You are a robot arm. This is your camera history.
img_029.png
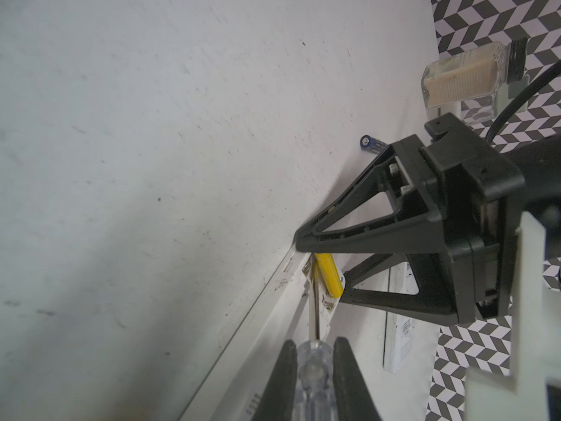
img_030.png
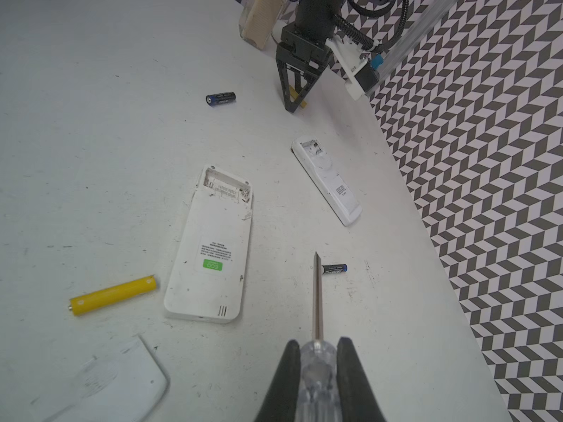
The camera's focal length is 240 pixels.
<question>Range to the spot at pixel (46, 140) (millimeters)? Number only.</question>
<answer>201</answer>
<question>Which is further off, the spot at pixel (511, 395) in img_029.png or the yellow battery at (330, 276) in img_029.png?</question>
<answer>yellow battery at (330, 276) in img_029.png</answer>
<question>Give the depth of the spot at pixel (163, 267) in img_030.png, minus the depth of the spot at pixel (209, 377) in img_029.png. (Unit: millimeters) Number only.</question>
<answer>93</answer>
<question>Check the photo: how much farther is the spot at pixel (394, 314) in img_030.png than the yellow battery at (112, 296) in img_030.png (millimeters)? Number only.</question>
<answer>156</answer>
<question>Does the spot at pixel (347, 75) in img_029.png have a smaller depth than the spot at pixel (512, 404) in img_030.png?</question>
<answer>yes</answer>
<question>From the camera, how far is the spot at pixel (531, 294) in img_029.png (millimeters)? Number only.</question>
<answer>74</answer>
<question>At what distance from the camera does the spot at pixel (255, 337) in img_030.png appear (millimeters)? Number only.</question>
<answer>208</answer>
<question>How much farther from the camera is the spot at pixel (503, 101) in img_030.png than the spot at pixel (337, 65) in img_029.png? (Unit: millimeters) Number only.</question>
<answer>263</answer>
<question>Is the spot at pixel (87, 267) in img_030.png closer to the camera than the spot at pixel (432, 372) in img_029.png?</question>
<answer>yes</answer>
